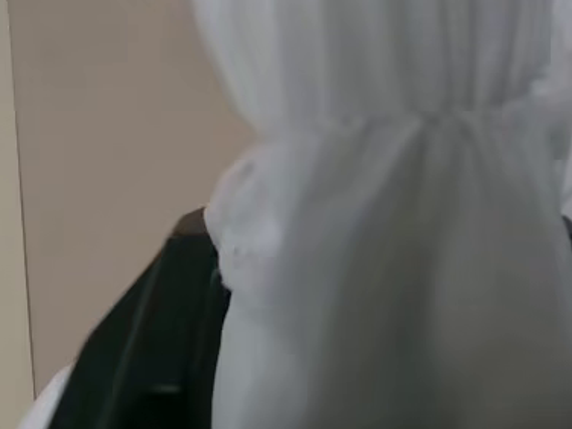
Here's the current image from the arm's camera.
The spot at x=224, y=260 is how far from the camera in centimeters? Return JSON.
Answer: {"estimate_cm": 6.7}
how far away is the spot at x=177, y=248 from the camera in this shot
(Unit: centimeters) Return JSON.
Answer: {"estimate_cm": 7.3}
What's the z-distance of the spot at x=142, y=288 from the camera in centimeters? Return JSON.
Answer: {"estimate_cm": 7.0}
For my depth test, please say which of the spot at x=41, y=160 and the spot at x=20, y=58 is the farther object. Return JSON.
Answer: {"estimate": "spot at x=20, y=58"}
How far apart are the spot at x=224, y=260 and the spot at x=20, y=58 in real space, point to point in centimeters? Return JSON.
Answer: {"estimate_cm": 33.0}
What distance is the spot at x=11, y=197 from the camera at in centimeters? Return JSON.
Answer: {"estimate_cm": 30.8}
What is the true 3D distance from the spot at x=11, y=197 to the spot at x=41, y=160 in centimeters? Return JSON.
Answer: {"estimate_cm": 2.7}
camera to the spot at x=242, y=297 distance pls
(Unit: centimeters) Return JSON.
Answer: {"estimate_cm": 6.4}
